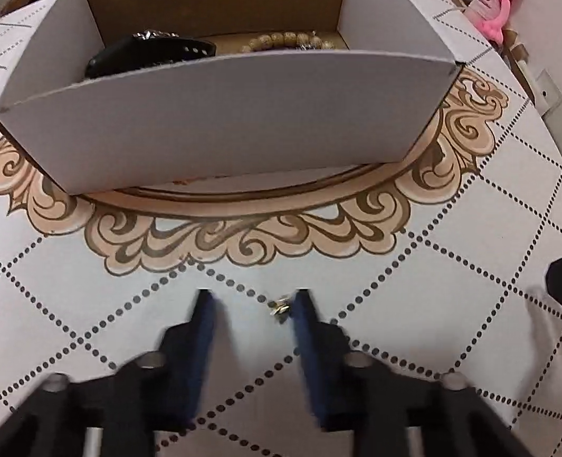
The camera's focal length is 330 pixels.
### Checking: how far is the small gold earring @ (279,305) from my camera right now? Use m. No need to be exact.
~0.13 m.

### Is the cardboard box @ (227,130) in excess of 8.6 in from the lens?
No.

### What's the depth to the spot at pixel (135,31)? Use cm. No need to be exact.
~17 cm.

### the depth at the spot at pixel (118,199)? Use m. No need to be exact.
~0.14 m.

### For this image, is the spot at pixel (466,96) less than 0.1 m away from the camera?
No.

